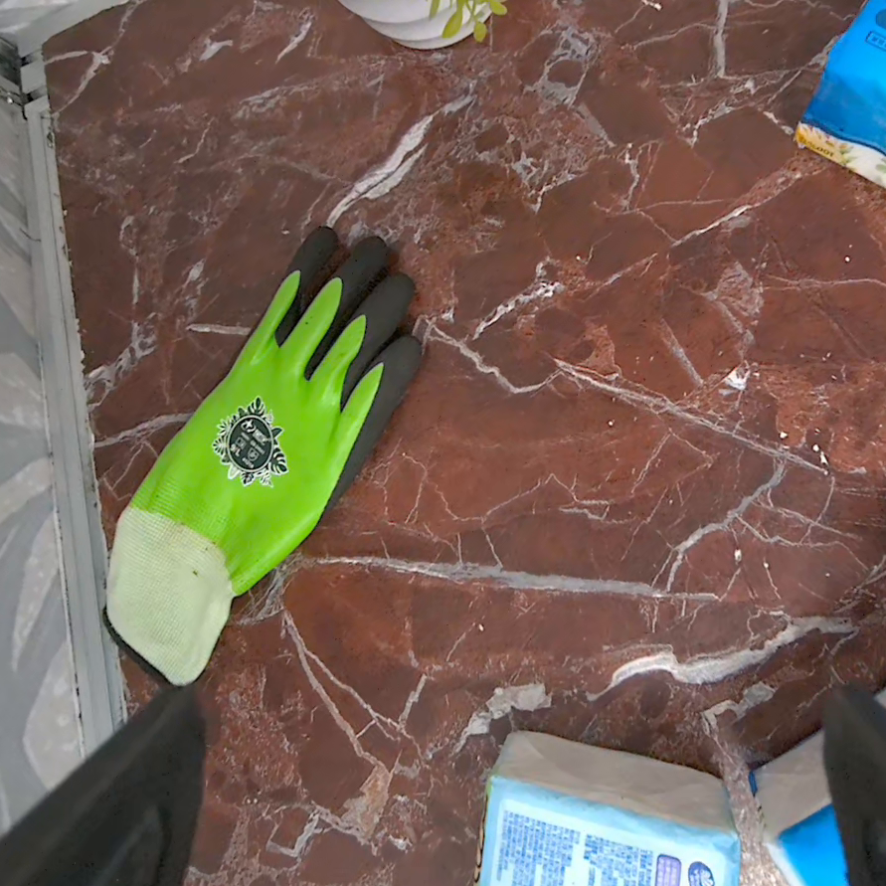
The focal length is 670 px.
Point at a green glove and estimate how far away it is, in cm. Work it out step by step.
Position in the image: (275, 443)
Endpoints: (134, 649), (385, 277)
Span in pixels = √((385 - 134)² + (649 - 277)²) = 449 px
True span ≈ 22.8 cm
Distance = focal length × true span / span in pixels = 670 × 22.8 / 449 = 34.0 cm
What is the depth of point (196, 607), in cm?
35.8
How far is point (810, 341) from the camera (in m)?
0.329
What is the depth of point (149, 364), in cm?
40.7
